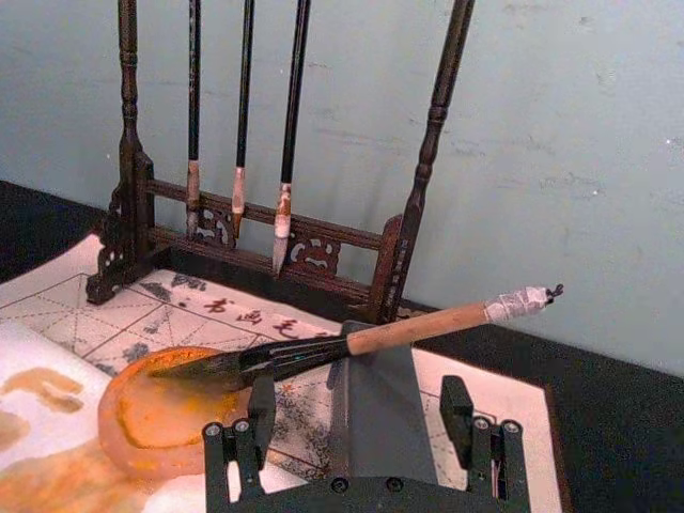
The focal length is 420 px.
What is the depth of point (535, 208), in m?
0.395
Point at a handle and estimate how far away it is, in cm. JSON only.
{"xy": [530, 299], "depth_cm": 22.1}
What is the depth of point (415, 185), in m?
0.306
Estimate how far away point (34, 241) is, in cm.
46.9
